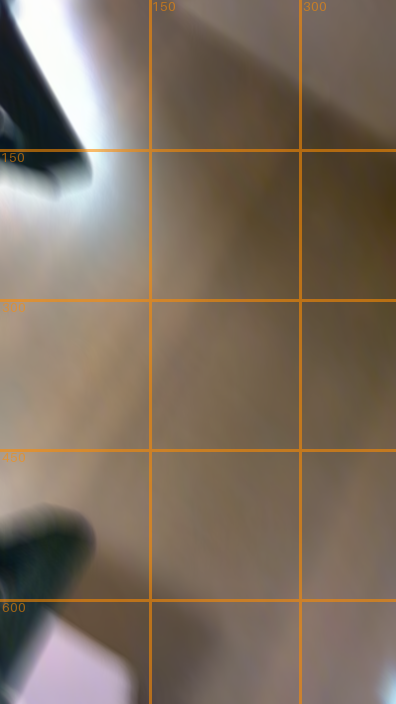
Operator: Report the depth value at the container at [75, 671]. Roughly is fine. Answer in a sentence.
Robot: The distance between the lens and the container at [75, 671] is 33 cm.
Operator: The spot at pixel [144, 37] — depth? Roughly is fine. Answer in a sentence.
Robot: The distance between the lens and the spot at pixel [144, 37] is 47 cm.
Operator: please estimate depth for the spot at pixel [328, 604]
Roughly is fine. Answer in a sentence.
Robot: The distance between the lens and the spot at pixel [328, 604] is 41 cm.
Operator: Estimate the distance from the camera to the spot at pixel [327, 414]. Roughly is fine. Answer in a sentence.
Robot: The depth at the spot at pixel [327, 414] is 44 cm.
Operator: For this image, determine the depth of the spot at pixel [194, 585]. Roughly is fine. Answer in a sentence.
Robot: The camera is separated from the spot at pixel [194, 585] by 39 cm.
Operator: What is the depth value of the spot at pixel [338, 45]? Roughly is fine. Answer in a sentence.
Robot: As far as I can tell, the spot at pixel [338, 45] is 45 cm from the camera.
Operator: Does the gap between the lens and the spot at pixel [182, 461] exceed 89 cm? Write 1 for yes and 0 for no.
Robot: 0
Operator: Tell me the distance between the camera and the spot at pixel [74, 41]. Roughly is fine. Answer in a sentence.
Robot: The camera sees the spot at pixel [74, 41] at a depth of 46 cm.
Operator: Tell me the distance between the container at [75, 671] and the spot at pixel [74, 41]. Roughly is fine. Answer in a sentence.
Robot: The vector from the container at [75, 671] to the spot at pixel [74, 41] has a length of 71 cm.
